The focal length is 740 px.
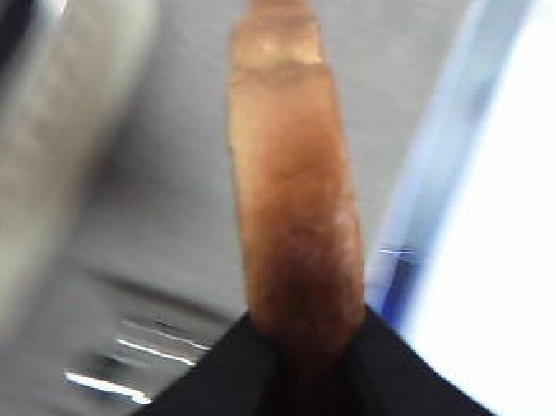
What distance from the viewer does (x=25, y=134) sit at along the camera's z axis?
1.034 feet

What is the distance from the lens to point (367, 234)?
0.45 m

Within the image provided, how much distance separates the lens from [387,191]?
456 millimetres

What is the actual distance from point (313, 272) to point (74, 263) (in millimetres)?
343

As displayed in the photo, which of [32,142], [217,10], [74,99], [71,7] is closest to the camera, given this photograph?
[71,7]

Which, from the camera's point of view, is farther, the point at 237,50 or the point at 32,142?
the point at 32,142

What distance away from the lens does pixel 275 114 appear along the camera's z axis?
3.94 inches

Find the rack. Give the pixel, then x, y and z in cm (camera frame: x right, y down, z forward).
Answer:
(125, 370), at (-8.2, 8.8, 41.8)

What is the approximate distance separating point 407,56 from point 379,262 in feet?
0.44

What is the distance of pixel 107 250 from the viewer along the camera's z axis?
0.43 m

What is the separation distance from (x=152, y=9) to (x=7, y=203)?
0.551ft

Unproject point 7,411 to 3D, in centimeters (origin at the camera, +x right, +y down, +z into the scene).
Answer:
(-14.1, 10.6, 40.7)

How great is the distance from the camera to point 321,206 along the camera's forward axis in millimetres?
99

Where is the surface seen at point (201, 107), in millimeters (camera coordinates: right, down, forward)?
(-46, -60, 446)

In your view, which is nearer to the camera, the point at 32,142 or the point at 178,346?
the point at 32,142

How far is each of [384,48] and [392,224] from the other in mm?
113

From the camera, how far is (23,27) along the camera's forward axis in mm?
261

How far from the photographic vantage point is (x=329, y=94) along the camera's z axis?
4.05 inches
